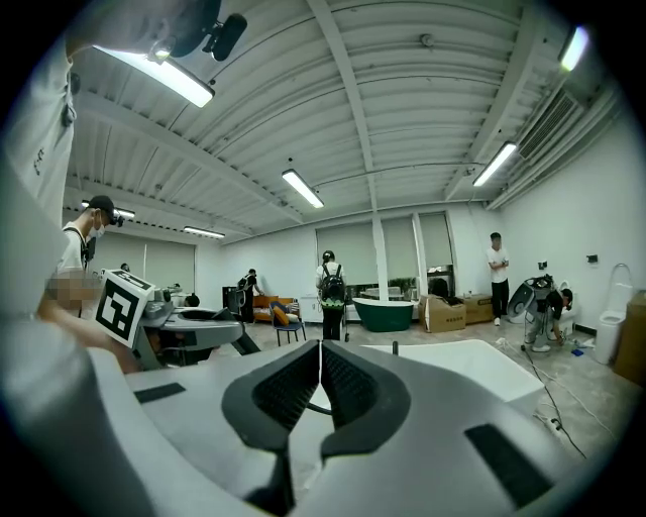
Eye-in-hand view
The camera is separated from the spot at pixel 446,312 by 2.1 m.
As for the spot at pixel 274,345 and the spot at pixel 355,218, the farther away is the spot at pixel 355,218.
The actual distance between the spot at pixel 334,226 and the spot at pixel 373,181 is close to 1.7 m.
Between the spot at pixel 308,331 and the spot at pixel 394,127, the greater distance from the camera belongs to the spot at pixel 308,331.
As the crow flies, the spot at pixel 274,345 to the spot at pixel 308,331 is 0.8 m.
